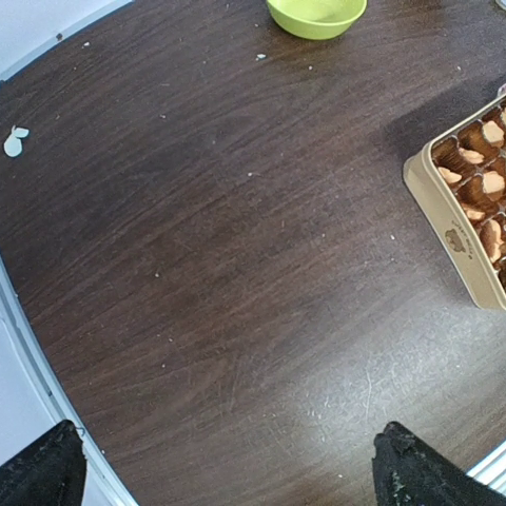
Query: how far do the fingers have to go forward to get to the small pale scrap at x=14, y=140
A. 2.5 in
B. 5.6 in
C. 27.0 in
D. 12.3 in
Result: D
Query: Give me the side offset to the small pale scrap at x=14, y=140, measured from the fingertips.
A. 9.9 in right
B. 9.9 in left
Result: B
